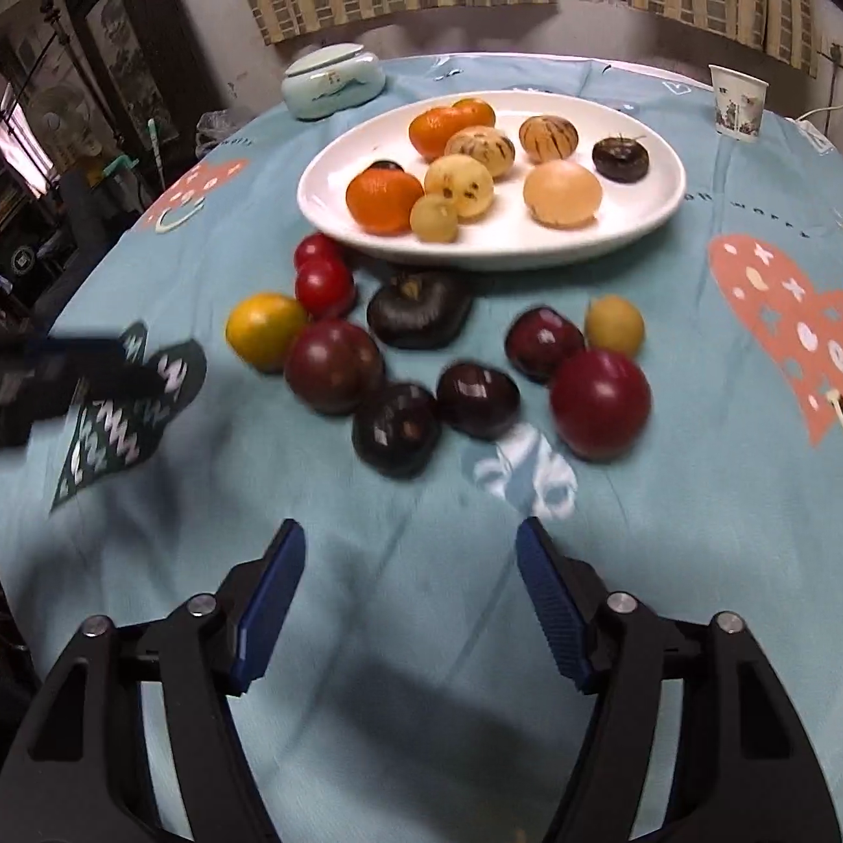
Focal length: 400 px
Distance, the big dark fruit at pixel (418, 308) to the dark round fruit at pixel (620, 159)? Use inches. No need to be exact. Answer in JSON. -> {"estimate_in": 7}
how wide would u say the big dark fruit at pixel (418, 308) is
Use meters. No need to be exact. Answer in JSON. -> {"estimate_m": 0.05}
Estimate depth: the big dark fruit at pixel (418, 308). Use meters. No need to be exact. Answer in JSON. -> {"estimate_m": 0.17}
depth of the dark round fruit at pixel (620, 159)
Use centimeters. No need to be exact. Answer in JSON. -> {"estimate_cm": 19}
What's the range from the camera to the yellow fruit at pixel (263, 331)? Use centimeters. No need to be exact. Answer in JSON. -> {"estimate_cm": 17}
